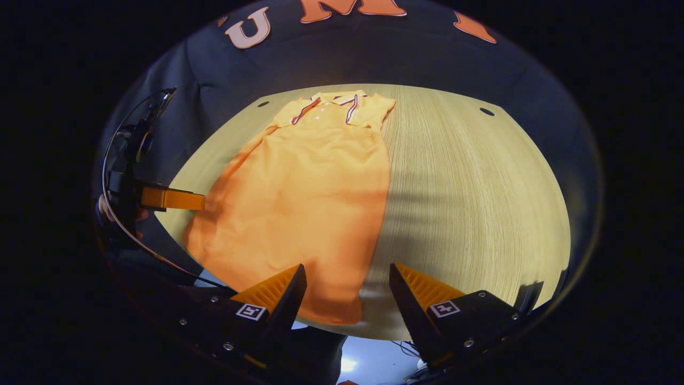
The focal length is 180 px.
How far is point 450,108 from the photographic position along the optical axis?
34.3cm

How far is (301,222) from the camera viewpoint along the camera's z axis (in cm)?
20.4

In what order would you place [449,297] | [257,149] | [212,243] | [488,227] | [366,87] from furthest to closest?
[366,87] → [257,149] → [212,243] → [488,227] → [449,297]

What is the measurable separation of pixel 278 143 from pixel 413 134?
0.864ft

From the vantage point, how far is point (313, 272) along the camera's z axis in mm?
168

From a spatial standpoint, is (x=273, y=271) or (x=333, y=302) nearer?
(x=333, y=302)

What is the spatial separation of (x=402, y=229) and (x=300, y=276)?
0.411 feet

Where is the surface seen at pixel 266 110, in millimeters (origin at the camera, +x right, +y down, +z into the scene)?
(-261, -333, 476)

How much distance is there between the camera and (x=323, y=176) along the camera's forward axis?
24.3 centimetres

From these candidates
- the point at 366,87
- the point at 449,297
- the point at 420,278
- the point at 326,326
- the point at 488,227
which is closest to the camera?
the point at 449,297

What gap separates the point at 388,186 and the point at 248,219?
0.203 m

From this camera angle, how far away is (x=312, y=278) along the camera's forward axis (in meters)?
0.164

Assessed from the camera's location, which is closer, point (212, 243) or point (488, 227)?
point (488, 227)

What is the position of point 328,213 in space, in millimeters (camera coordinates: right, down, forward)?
(-17, 22, 207)

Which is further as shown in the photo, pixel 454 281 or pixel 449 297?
pixel 454 281

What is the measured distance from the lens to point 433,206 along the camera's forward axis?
197 mm

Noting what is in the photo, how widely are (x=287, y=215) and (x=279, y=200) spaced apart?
1.27 inches

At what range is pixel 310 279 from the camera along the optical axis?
0.163m

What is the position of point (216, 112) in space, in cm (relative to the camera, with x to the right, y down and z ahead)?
(-60.2, -45.5, 55.0)

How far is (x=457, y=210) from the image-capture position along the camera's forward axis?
0.614 ft

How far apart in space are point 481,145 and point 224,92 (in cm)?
94.7

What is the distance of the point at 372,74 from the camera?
46.1 centimetres

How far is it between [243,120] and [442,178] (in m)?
0.622
